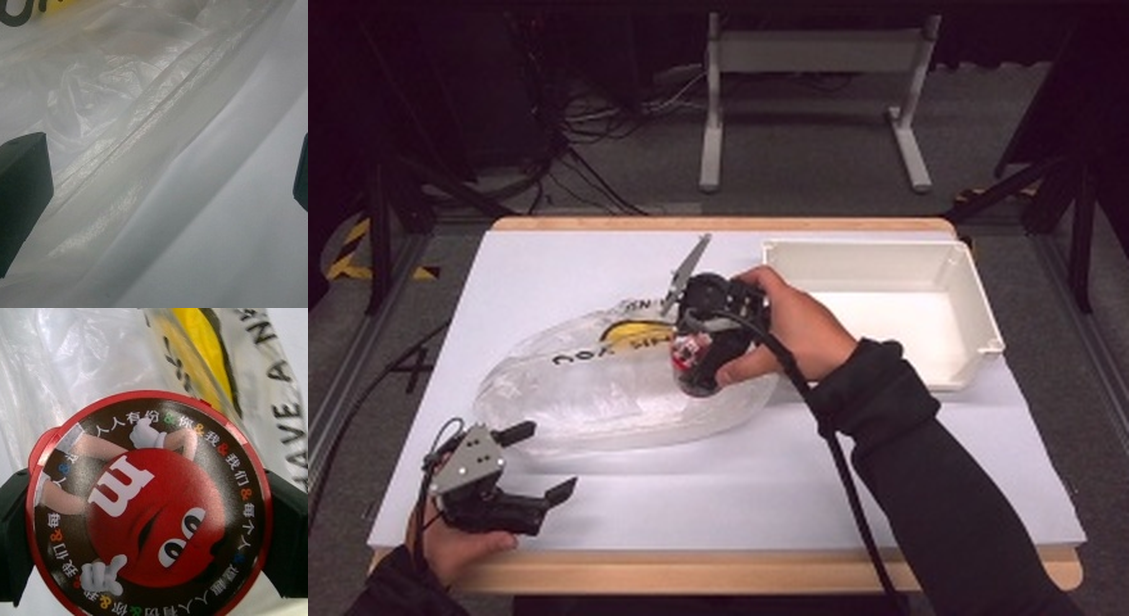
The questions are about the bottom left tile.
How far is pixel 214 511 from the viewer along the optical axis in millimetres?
79

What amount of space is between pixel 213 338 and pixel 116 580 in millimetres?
175

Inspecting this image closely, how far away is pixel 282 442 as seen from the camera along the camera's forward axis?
0.575ft

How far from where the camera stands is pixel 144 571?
7.6cm

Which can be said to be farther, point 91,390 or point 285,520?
point 91,390

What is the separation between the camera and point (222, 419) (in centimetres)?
7.9

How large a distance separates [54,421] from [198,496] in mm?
178

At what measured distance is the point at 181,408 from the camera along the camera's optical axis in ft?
0.26

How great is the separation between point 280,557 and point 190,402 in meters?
0.05

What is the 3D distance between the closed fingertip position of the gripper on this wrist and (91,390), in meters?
0.15

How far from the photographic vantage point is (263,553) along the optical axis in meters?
0.08

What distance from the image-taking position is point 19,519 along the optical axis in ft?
0.23

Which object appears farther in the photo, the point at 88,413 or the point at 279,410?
the point at 279,410

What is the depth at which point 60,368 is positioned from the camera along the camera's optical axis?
231 millimetres

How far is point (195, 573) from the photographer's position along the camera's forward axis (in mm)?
78

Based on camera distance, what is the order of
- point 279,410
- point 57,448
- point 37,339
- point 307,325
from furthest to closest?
point 307,325
point 37,339
point 279,410
point 57,448

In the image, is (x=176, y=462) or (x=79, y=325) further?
(x=79, y=325)

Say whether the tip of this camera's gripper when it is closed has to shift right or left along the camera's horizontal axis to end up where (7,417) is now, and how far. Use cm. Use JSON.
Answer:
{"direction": "left", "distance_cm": 11.4}

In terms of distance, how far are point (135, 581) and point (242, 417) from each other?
0.504 feet

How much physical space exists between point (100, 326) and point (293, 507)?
23.0cm

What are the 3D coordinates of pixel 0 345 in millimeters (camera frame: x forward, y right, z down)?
(221, -130, -99)

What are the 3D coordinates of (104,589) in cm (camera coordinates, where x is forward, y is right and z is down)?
(7.4, -1.3, 3.4)

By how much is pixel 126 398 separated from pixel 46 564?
0.05 metres

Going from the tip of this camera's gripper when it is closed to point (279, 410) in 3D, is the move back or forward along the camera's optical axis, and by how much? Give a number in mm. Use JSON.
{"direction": "forward", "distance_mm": 62}

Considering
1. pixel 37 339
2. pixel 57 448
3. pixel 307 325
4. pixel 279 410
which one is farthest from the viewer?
pixel 307 325

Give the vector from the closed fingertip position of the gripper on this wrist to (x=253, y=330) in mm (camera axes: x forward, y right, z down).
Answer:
(66, 66, -86)

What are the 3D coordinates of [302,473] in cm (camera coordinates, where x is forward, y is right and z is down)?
(17.4, 8.5, 0.6)
